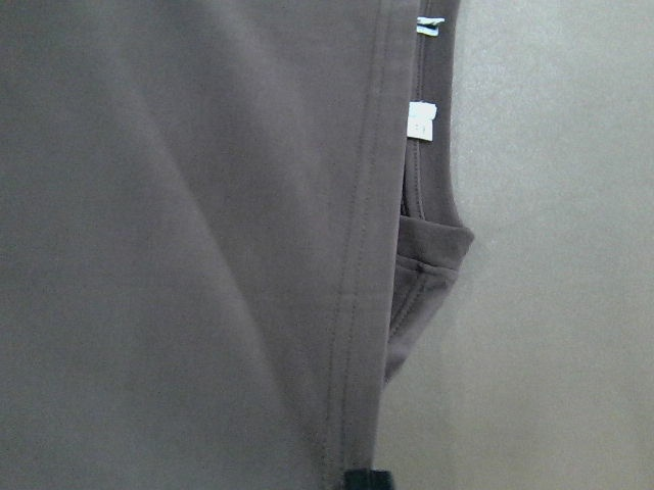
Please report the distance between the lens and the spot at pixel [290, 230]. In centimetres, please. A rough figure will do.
Maybe 21 centimetres.
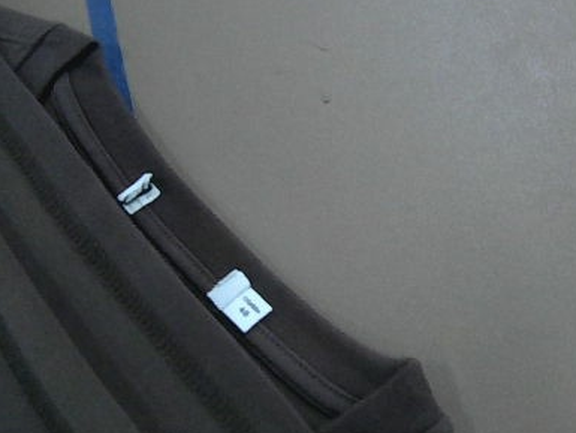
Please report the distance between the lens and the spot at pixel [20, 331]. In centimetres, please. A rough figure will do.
Maybe 24 centimetres.
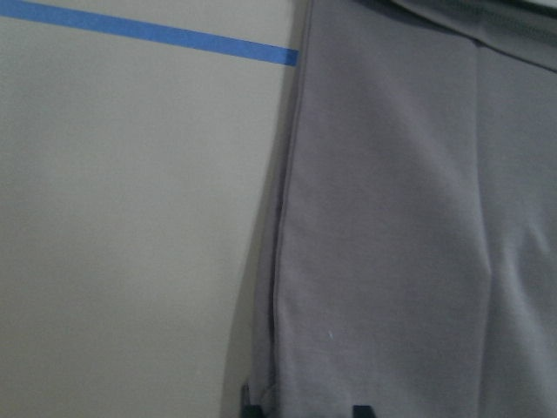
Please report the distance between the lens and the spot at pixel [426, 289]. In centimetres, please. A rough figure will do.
Maybe 19 centimetres.
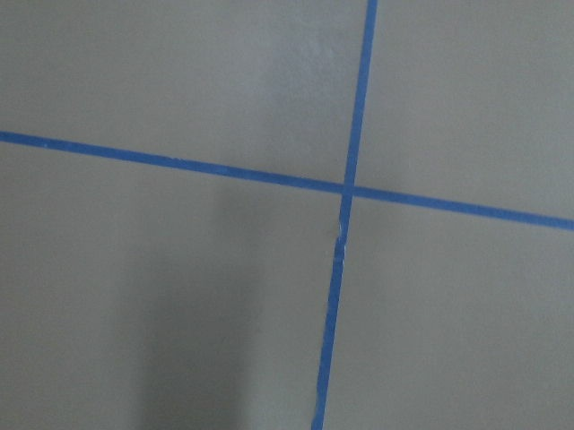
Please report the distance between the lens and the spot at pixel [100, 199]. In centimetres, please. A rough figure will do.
Maybe 39 centimetres.
